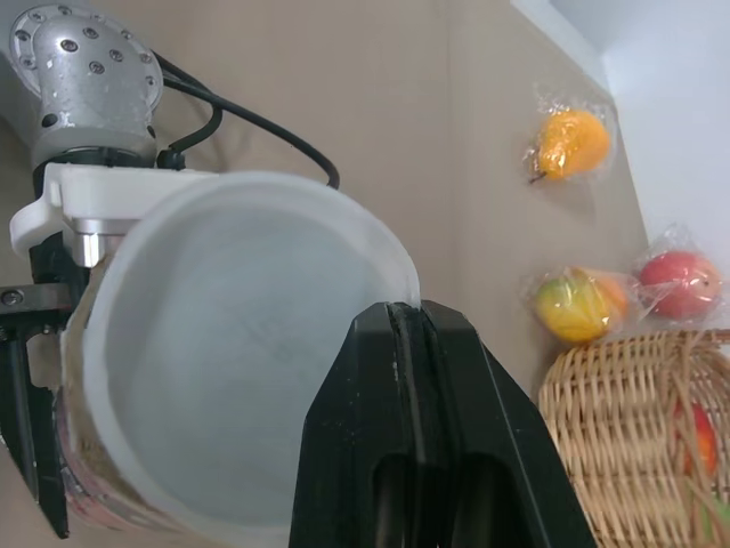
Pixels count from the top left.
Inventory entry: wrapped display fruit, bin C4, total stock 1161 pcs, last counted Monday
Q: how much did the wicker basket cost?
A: Can't tell the basket's price from a photo.
Q: Give me the difference in range between the whitish lid at (238, 344) and the spot at pixel (106, 344), the first being farther. Answer in cm. Just the number.
A: 2.5
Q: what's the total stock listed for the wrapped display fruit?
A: 1161 pcs
Q: I need the actual distance from the whitish lid at (238, 344) to the spot at pixel (428, 383), not the on-screen one. Answer in cm. Just the number.
A: 5.2
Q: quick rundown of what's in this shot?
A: A closed black gripper next to a round whitish lid-like piece, with another robot arm at left, and plastic-wrapped fruit and a wicker basket on the right of a beige surface.
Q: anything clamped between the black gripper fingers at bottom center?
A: No, the fingers look closed with nothing visible between them.
